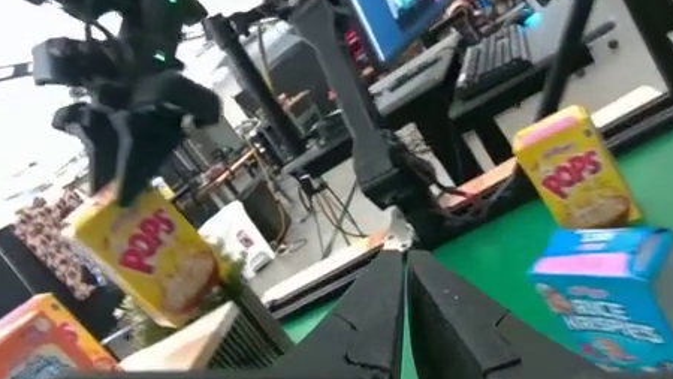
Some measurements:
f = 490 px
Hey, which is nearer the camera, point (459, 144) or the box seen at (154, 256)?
the box seen at (154, 256)
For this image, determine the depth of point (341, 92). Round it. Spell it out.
twenty-six inches
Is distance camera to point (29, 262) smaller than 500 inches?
yes
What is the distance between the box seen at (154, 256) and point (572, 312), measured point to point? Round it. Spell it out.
thirteen inches
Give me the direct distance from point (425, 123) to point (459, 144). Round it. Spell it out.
four inches
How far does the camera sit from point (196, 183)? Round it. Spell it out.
one hundred ninety-eight inches
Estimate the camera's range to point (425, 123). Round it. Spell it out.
forty-one inches
